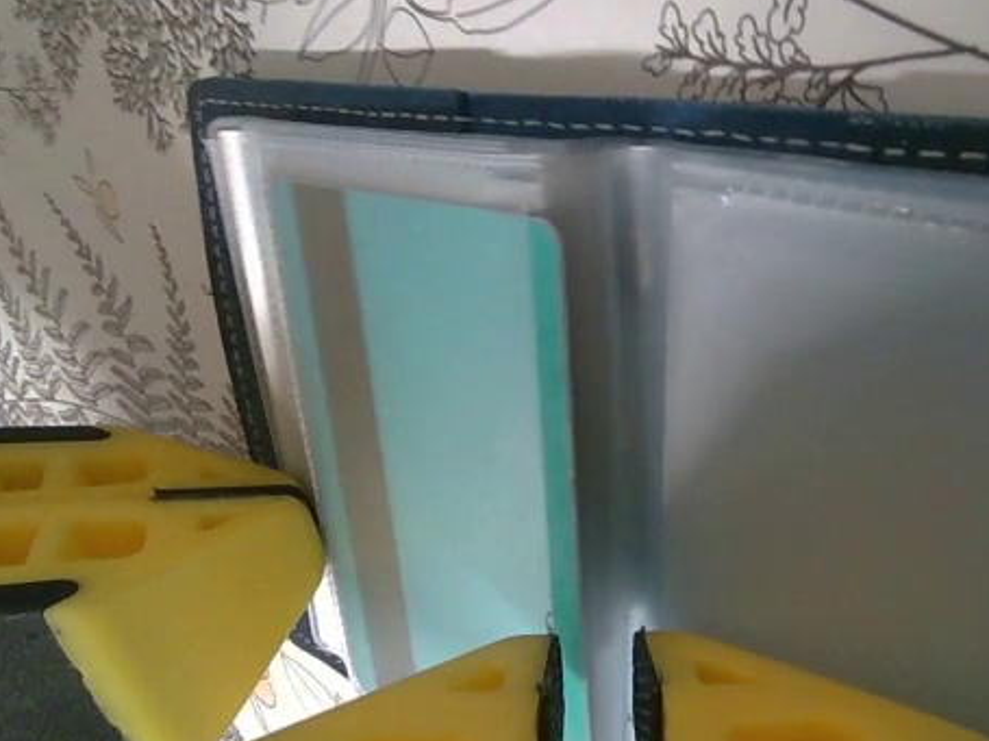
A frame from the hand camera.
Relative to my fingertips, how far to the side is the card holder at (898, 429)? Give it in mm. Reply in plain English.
Something like 26 mm to the right.
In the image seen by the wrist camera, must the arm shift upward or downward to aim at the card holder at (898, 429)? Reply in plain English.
Should be up.
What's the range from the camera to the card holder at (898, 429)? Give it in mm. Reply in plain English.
Maybe 75 mm.
